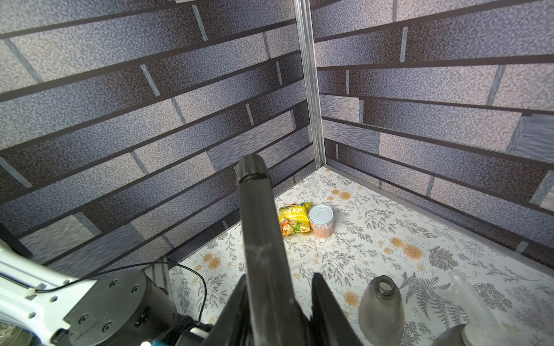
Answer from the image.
- shallower of the open bottle at (382, 311) and the surface at (351, 197): The open bottle at (382, 311)
- depth reading for the surface at (413, 335): 381 millimetres
- true distance the surface at (413, 335) to the open bottle at (382, 311): 132 millimetres
- the surface at (314, 28) camera depth: 655 millimetres
- the surface at (135, 238) observed depth: 595 millimetres
- the surface at (247, 317) → the surface at (314, 28) length: 784 millimetres
- the surface at (314, 186) distance from viewpoint: 792 millimetres
